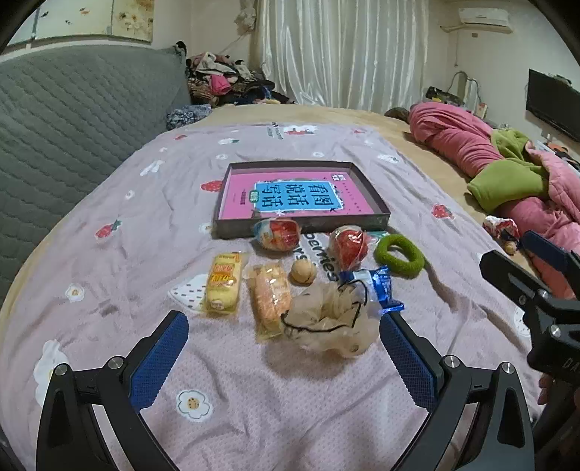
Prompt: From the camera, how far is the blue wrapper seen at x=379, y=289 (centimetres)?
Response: About 25.2 cm.

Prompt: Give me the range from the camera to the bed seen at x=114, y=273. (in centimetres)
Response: About 27.7 cm.

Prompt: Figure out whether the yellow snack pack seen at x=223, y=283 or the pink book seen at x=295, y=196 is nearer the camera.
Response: The yellow snack pack.

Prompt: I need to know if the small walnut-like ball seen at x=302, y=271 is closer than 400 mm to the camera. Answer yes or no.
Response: Yes.

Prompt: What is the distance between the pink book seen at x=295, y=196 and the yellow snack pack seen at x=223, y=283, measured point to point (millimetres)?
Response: About 267 mm.

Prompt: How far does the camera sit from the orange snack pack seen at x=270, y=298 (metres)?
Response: About 0.249 m.

